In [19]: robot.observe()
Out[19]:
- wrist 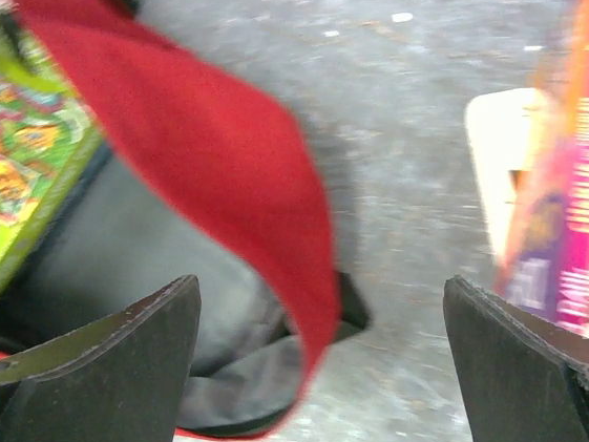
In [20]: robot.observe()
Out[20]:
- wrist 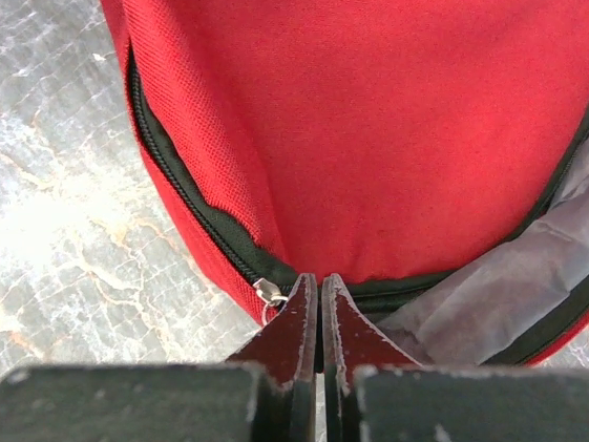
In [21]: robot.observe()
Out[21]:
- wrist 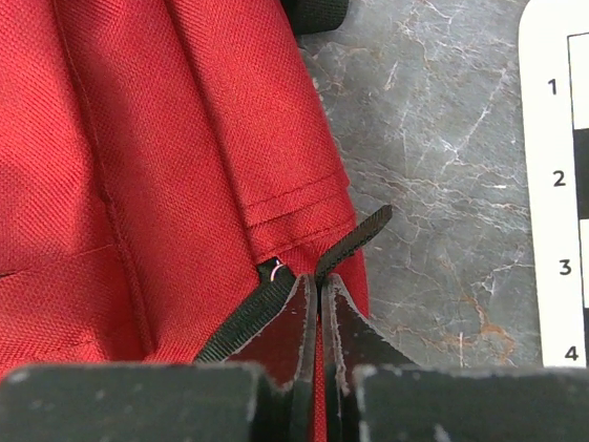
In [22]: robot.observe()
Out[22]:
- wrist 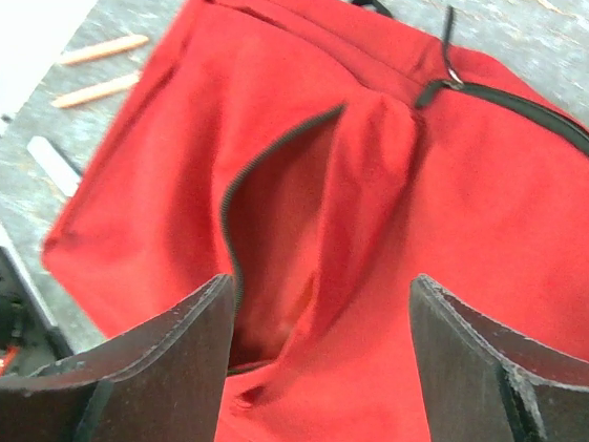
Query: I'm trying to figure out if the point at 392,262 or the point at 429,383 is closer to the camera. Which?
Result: the point at 429,383
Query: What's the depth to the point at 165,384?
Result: 0.086 metres
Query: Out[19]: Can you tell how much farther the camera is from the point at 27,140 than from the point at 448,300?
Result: 0.181 metres
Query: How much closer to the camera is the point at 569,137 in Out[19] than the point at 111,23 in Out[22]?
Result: 0.374 metres
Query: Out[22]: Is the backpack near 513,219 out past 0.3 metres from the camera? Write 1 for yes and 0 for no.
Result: 0
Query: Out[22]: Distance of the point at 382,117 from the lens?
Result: 0.261 metres
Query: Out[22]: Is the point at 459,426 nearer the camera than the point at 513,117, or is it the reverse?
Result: the point at 459,426
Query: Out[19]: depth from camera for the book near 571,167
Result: 0.183 metres
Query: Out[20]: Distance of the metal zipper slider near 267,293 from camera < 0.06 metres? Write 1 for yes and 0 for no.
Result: 0
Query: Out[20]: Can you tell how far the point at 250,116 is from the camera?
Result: 0.214 metres
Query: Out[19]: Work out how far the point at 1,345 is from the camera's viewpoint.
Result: 0.332 metres
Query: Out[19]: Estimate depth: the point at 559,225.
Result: 0.187 metres
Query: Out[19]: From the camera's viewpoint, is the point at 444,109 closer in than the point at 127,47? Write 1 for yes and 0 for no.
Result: 0
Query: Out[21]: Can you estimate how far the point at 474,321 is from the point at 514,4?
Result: 0.133 metres
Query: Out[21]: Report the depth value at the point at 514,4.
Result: 0.180 metres
